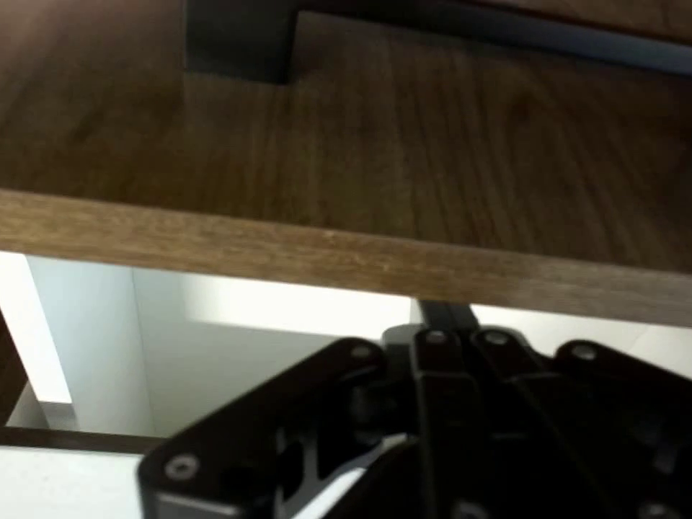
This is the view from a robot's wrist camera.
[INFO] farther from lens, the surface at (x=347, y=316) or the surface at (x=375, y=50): The surface at (x=347, y=316).
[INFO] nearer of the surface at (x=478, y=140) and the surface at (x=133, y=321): The surface at (x=478, y=140).
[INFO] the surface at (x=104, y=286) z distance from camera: 0.237 m.
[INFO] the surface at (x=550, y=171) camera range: 0.162 m.
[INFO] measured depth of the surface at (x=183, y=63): 0.167 m.
